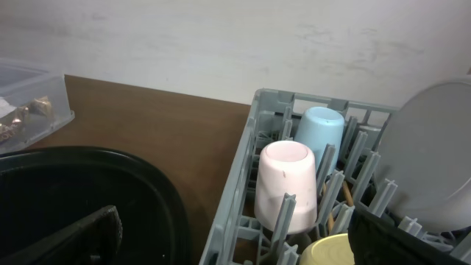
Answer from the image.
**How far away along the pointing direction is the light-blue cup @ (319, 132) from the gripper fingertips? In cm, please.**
22.8 centimetres

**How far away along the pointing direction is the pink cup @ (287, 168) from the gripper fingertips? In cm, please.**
12.9 centimetres

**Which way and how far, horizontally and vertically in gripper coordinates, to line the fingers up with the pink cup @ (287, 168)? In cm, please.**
Right by 5.3 centimetres, down by 6.0 centimetres

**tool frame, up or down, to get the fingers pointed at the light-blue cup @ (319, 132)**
Down

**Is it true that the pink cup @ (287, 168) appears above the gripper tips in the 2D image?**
Yes

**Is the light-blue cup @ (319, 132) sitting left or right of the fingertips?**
Right

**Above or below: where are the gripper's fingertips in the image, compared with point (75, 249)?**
Above

